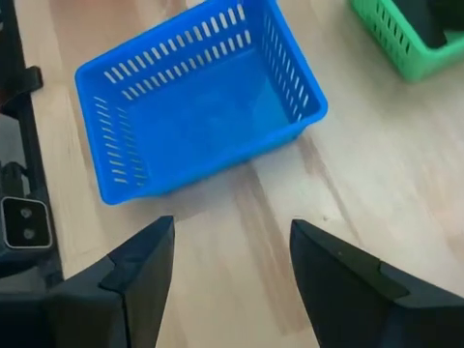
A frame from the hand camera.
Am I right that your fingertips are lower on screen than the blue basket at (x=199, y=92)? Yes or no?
yes
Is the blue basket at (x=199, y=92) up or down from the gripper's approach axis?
up
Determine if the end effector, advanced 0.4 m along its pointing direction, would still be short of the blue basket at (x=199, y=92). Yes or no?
no
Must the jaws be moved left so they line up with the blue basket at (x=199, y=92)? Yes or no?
yes
